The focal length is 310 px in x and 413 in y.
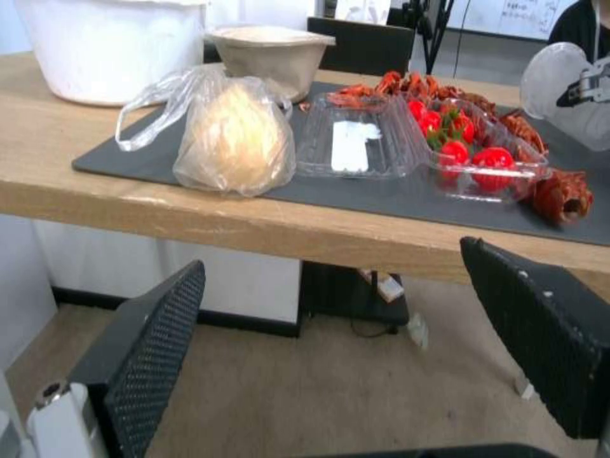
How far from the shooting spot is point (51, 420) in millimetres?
61

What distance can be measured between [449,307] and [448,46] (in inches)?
73.41

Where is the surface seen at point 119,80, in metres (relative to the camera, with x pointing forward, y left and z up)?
(0.345, 0.209, 0.130)

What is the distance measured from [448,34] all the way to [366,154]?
2.65 metres

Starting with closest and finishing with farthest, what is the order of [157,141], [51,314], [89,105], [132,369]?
[132,369] < [157,141] < [89,105] < [51,314]

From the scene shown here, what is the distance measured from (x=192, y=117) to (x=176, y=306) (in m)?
0.15

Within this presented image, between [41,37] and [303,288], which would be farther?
[303,288]

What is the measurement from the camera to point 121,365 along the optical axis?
0.07m

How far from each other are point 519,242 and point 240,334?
102.5 cm

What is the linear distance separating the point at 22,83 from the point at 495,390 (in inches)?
52.89

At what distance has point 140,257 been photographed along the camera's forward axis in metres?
1.03

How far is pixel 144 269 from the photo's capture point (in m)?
1.05

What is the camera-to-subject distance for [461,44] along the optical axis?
2454 millimetres

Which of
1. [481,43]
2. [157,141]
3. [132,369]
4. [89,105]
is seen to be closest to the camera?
[132,369]

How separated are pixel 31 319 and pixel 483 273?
1326mm

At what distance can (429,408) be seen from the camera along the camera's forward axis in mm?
986

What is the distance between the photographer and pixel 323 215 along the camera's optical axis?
0.744 feet

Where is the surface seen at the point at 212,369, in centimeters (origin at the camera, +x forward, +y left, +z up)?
(101.9, 30.3, -33.7)

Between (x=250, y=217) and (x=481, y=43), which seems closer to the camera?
(x=250, y=217)

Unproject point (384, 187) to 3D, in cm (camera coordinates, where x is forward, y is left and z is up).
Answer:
(26.0, -6.7, 2.9)

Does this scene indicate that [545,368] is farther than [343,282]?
No

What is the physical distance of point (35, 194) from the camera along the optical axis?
23.0 centimetres

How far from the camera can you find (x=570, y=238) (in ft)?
0.74
